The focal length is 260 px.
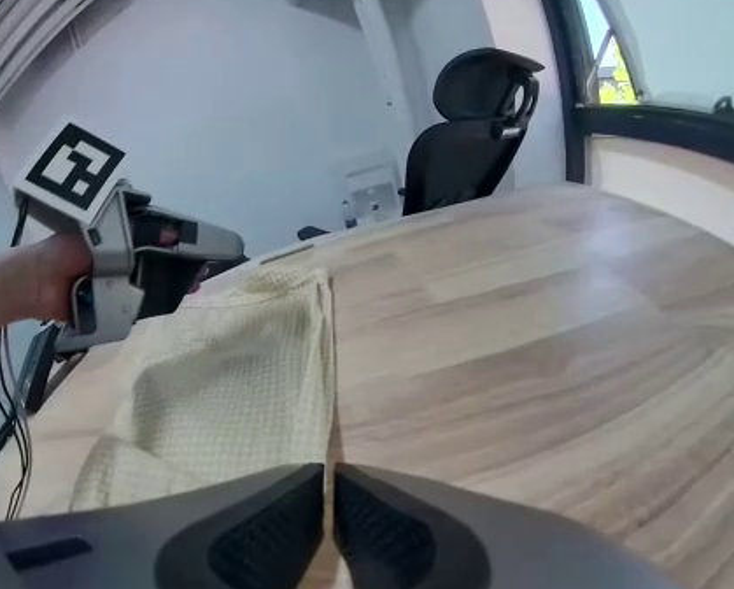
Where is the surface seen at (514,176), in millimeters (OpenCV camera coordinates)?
(531, -431, 886)

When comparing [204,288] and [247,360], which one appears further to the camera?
[204,288]

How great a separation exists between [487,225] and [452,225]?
5.6 centimetres

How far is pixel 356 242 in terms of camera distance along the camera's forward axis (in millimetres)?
466

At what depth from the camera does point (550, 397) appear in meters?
0.139

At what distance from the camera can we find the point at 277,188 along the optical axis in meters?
1.733

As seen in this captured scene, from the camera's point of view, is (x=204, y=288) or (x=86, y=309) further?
(x=204, y=288)

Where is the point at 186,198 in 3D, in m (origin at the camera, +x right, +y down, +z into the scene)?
(-1.285, -0.745, 1.637)

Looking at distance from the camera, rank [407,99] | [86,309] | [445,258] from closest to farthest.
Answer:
[86,309] < [445,258] < [407,99]

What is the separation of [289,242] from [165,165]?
1.095m

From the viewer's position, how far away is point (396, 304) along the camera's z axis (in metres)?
0.264

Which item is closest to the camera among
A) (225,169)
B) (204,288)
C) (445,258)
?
(445,258)

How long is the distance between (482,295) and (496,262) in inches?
2.91

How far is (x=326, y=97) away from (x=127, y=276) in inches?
74.05

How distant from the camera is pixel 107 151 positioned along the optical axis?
119mm

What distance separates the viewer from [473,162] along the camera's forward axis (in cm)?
65.5

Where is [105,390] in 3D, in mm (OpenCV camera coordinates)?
(-362, 123, 245)

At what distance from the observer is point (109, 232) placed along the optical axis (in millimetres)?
125

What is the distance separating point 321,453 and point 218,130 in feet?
6.772

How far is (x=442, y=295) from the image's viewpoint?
260 millimetres

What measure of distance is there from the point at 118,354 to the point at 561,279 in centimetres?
63.9

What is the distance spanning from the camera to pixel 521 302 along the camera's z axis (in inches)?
8.78

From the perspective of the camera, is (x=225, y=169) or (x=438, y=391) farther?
(x=225, y=169)
